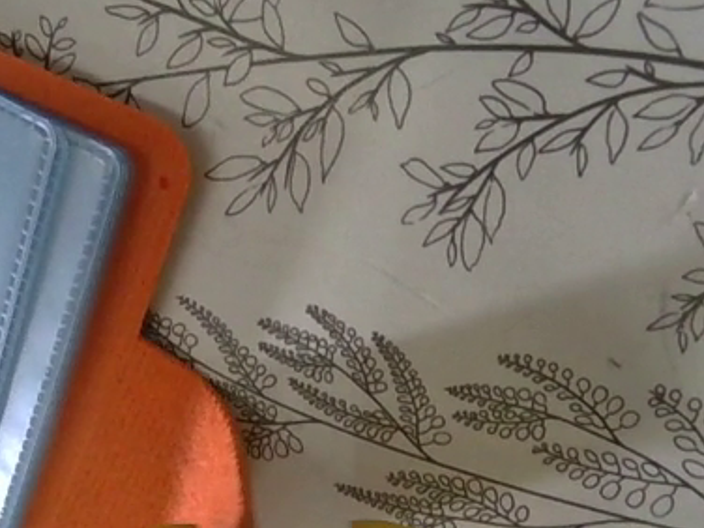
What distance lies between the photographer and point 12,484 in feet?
0.349

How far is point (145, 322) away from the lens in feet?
0.341

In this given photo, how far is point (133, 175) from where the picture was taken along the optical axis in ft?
0.317

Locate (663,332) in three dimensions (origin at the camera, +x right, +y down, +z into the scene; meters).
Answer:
(0.037, 0.008, 0.092)

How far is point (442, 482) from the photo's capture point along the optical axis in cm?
10.1

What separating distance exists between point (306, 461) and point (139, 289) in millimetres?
34

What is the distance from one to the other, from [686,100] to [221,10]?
0.184ft

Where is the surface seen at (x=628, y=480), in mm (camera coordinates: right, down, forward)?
(35, 27, 96)

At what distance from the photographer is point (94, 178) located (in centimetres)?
9.3

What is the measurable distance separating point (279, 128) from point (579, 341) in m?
0.046

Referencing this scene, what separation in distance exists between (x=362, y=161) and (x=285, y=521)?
53 mm

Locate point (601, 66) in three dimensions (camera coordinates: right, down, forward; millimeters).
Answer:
(28, -22, 87)

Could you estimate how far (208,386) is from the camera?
10.4cm

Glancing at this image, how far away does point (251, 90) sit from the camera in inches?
3.72

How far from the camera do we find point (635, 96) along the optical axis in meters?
0.087

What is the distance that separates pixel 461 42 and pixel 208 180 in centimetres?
3.7

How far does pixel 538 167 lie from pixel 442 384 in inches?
1.19

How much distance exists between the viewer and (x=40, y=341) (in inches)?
3.94
